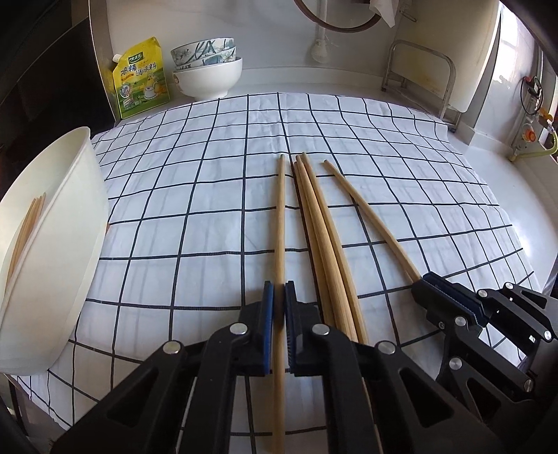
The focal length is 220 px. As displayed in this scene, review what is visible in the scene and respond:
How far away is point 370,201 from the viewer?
0.17 metres

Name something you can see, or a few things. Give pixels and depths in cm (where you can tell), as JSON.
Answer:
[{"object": "checked cloth", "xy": [174, 175], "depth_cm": 19.4}, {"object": "white tub", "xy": [70, 227]}, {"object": "metal rack", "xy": [422, 73]}, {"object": "yellow seasoning pouch", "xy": [141, 79], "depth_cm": 29.6}]

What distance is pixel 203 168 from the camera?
0.650 feet

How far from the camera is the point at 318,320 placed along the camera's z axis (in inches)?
3.45

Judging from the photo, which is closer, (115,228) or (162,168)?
(115,228)

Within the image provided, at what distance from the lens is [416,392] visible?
0.04 m

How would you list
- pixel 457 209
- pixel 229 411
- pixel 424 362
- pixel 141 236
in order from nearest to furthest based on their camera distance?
pixel 229 411 → pixel 424 362 → pixel 141 236 → pixel 457 209

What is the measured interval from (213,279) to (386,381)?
0.11 metres

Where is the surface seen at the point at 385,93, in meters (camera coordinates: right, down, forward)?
(0.277, -0.367, 0.416)

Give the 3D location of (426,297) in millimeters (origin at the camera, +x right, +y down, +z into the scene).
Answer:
(94, 40, 108)

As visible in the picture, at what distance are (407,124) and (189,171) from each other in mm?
339

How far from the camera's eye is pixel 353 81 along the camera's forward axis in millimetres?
408

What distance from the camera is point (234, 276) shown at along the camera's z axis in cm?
13.2

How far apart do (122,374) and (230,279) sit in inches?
4.06

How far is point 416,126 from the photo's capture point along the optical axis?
27.6 centimetres

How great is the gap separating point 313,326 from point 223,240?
0.09m

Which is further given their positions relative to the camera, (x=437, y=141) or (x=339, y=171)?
(x=437, y=141)

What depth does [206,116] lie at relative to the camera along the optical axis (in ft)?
0.88
